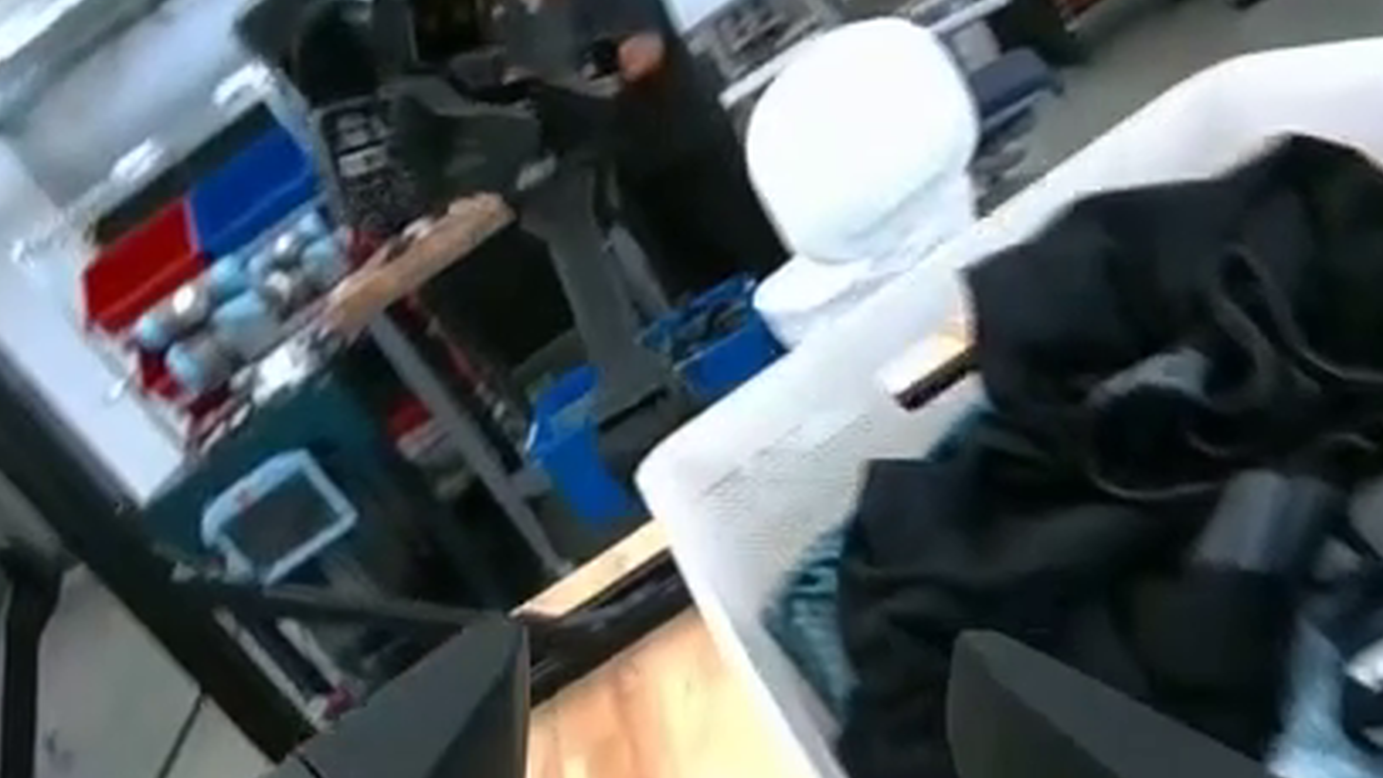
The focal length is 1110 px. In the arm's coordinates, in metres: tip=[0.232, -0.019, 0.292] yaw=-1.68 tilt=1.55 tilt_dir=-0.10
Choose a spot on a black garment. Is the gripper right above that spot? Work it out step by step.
Black garment: at (1255, 321)
Where the gripper would land: below the image
Gap right in the image ≈ 0.126 m
Gap up in the image ≈ 0.207 m
Image right, in the arm's axes = (cos(yaw), sin(yaw)) = (cos(-1.68), sin(-1.68)) = (-0.109, -0.994)
Image up, in the arm's axes = (-sin(yaw), cos(yaw)) = (0.994, -0.109)
Move = gap right × image right + gap up × image up = 0.126 × (-0.109, -0.994) + 0.207 × (0.994, -0.109) = (0.192, -0.148) m
Target = tip + move = (0.232, -0.019) + (0.192, -0.148) = (0.424, -0.167) m
Length of the move = √(0.192² + (-0.148)²) = 0.242 m
Lined up (within 0.02 m)? 0.242 ≥ 0.02, so no
